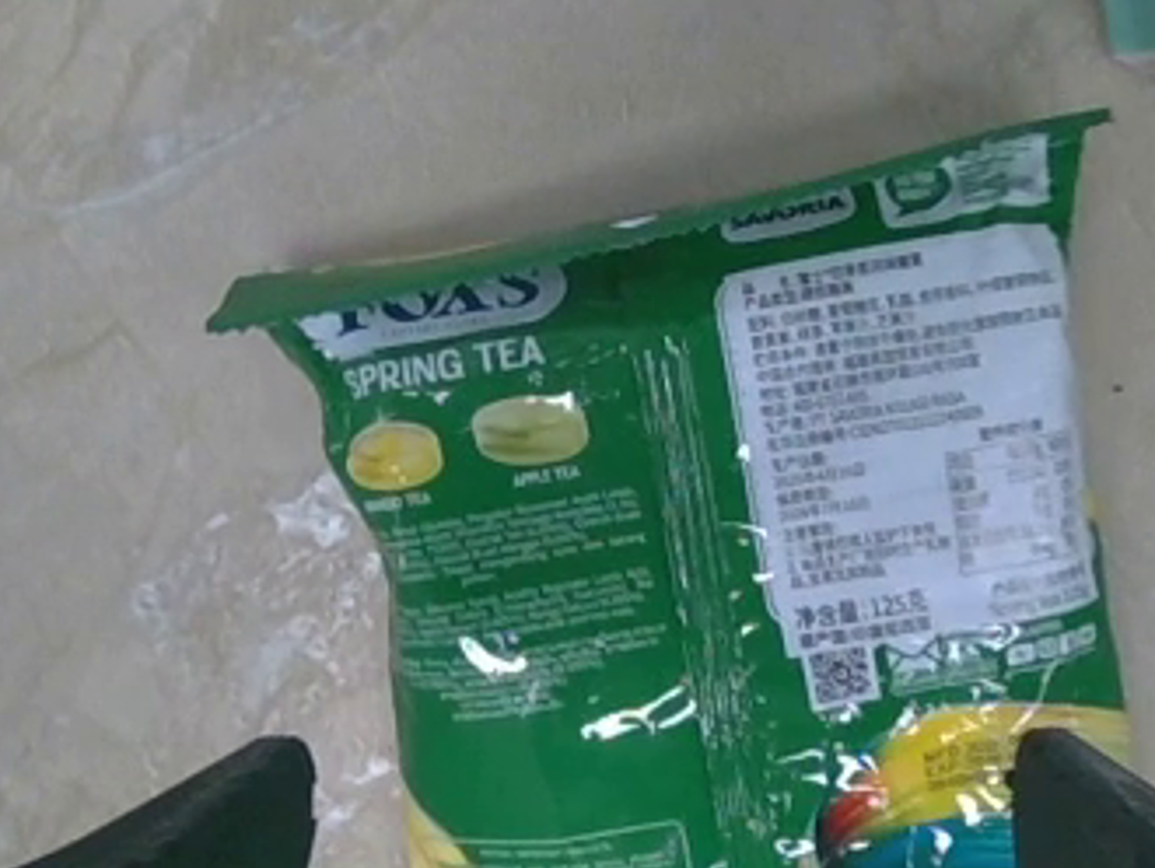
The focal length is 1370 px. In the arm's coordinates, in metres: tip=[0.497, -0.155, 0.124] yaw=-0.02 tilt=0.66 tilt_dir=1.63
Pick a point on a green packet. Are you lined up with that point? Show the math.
Green packet: at (722, 498)
Spot straight below the gripper: (705, 600)
Gap right in the image ≈ 0.003 m
Gap up in the image ≈ 0.017 m
Image right, in the arm's axes = (cos(yaw), sin(yaw)) = (cos(-0.02), sin(-0.02)) = (1.000, -0.020)
Image up, in the arm's axes = (-sin(yaw), cos(yaw)) = (0.020, 1.000)
Move = gap right × image right + gap up × image up = 0.003 × (1.000, -0.020) + 0.017 × (0.020, 1.000) = (0.003, 0.017) m
Goal = tip + move = (0.497, -0.155) + (0.003, 0.017) = (0.500, -0.138) m
Length of the move = √(0.003² + 0.017²) = 0.017 m
Lined up (within 0.02 m)? 0.017 < 0.02, so yes
